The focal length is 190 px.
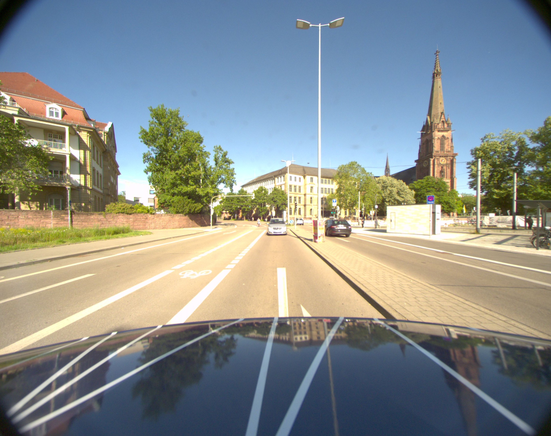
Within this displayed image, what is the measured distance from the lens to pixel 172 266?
23.2ft

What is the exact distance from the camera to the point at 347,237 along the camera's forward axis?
1618 centimetres

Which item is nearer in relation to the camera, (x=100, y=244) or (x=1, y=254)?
(x=1, y=254)

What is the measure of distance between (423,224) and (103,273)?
2206 cm

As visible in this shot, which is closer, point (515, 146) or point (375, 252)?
point (375, 252)

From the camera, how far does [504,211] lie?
4197 cm

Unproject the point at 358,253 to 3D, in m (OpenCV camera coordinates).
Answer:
(3.81, 1.52, 8.96)

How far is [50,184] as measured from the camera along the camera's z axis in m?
25.7

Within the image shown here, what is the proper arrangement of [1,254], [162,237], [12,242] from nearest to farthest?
[1,254]
[12,242]
[162,237]

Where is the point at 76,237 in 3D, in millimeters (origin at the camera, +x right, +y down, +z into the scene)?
(-13922, 1172, 13468)

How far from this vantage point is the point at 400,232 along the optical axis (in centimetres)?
1904

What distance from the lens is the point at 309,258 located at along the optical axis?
7931 mm

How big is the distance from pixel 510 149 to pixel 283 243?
62107 mm

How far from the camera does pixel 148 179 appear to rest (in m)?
34.3

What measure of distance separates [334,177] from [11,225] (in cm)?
7201

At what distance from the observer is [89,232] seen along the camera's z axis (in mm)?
15043

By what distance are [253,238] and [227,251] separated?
20.7 feet

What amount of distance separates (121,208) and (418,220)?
32.2 m

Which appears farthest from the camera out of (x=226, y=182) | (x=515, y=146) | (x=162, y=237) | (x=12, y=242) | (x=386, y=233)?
(x=515, y=146)

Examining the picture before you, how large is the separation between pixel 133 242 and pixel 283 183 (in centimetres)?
6746

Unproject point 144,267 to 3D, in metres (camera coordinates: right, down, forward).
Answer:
(-4.84, 1.73, 7.06)

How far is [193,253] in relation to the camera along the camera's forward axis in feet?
32.7
